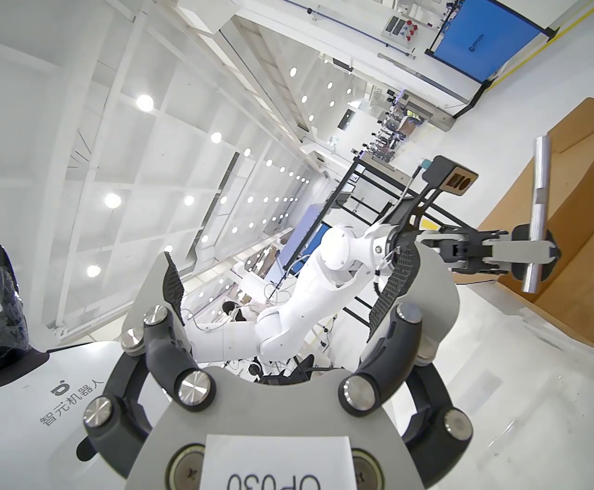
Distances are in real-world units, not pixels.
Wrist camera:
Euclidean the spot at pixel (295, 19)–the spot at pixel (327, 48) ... 59.8 centimetres
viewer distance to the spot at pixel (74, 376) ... 29.0 centimetres
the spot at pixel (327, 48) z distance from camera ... 316.2 centimetres
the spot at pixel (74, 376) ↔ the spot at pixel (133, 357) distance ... 35.7 centimetres
